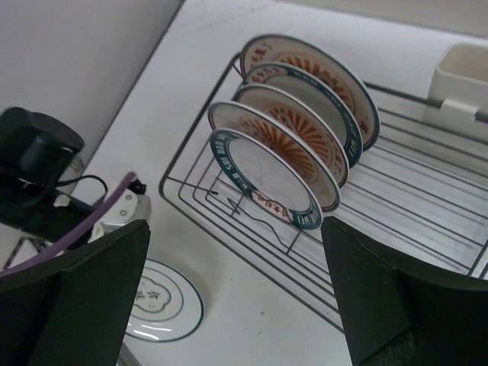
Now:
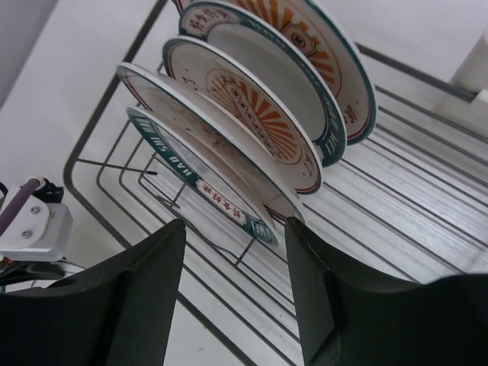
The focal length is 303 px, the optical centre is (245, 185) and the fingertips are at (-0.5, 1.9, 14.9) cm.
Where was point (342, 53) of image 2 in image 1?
[354, 87]
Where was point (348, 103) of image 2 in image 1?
[361, 119]
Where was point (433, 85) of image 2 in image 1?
[415, 101]
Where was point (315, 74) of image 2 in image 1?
[337, 99]
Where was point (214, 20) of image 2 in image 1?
[269, 75]
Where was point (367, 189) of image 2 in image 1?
[385, 188]
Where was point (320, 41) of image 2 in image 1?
[338, 80]
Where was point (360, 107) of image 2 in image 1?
[369, 121]
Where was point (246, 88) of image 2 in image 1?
[292, 113]
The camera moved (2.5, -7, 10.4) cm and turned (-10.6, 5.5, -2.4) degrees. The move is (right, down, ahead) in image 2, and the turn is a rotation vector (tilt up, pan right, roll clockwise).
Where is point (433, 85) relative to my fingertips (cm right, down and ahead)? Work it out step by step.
Match in image 1: (415, 101)
Lens distortion: small
Corrected for the turn = (415, 101) rotated by (10.6, -5.5, 2.4) degrees = (393, 50)
Parallax in x = 393 − 433 = -40 px
Pixels from centre = 393 − 245 = 148 px
Depth = (focal length × move right − pixels from centre × move ahead) / parallax = (303 × 2.5 − 148 × 10.4) / (-40) = (757.5 − 1539.2) / (-40) = -781.7 / (-40) = 19.5 cm
Right of the camera ≈ 12.3 cm
Down from the camera ≈ -6.6 cm
From the fingertips = (right, down, depth) − fingertips = (12.3, -6.6, 19.5) − (-0.5, 1.9, 14.9) = (12.8, -8.5, 4.6) cm
Would closing now pinch that exact spot? no
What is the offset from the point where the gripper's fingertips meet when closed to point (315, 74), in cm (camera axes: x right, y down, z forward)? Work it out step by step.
Match in image 1: (337, 99)
Lens distortion: small
Corrected for the turn = (337, 99) rotated by (10.6, -5.5, 2.4) degrees = (316, 41)
Parallax in y = 41 − 74 = -33 px
Pixels from centre = 41 − 185 = -144 px
Depth = (focal length × move down − pixels from centre × move ahead) / parallax = (303 × (-7) − (-144) × 10.4) / (-33) = (-2121 − (-1497.6)) / (-33) = -623.4 / (-33) = 18.9 cm
Right of the camera = (x − centre x) × depth / focal length = (315 − 245) × 18.9 / 303 = 4.4 cm
Down from the camera = (y − centre y) × depth / focal length = (74 − 185) × 18.9 / 303 = -6.9 cm
From the fingertips = (right, down, depth) − fingertips = (4.4, -6.9, 18.9) − (-0.5, 1.9, 14.9) = (4.9, -8.8, 4.0) cm
Would closing now pinch that exact spot? no
